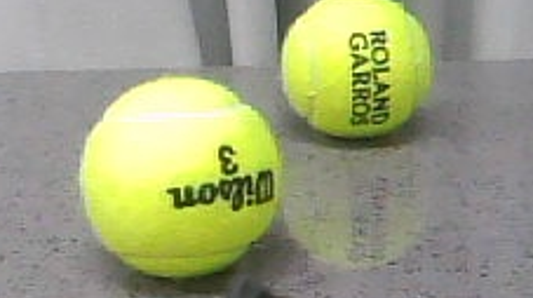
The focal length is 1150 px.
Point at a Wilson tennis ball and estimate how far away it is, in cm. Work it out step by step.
Location: (179, 172)
Endpoints: (81, 177), (280, 177)
Size in pixels = 280 − 81 = 199 px
Real size ≈ 6.6 cm
Distance = focal length × real size / size in pixels = 1150 × 6.6 / 199 = 38.1 cm
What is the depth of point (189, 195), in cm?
36.4
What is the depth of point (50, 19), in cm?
66.4
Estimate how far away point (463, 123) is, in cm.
55.4
